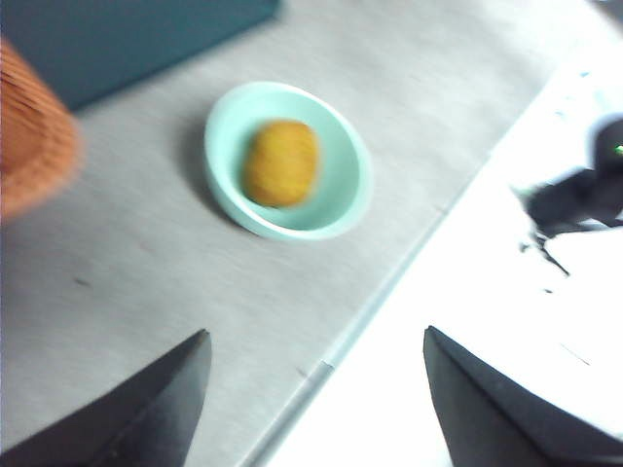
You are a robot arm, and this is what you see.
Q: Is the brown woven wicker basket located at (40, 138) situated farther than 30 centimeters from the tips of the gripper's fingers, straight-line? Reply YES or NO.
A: NO
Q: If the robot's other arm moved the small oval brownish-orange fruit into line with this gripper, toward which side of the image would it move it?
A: right
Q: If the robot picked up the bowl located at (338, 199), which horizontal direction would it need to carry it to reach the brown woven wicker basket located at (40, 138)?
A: left
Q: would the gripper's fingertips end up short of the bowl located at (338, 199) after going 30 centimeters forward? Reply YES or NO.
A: NO
